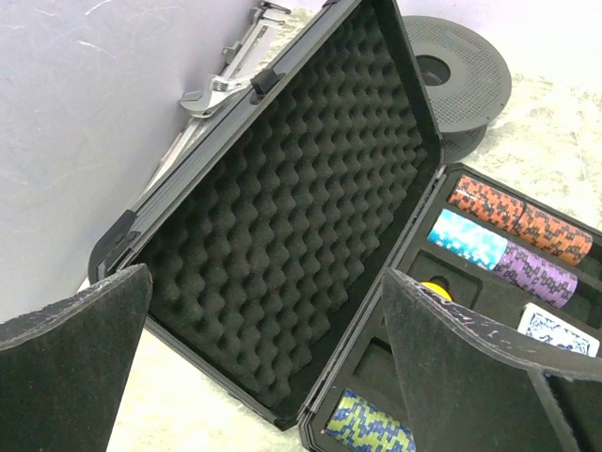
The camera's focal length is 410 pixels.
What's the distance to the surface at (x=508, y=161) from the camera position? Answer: 21 in
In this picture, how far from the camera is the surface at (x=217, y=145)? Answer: 10 in
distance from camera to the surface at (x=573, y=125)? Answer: 22 in
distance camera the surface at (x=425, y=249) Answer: 16 in
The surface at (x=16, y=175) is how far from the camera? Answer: 13 in
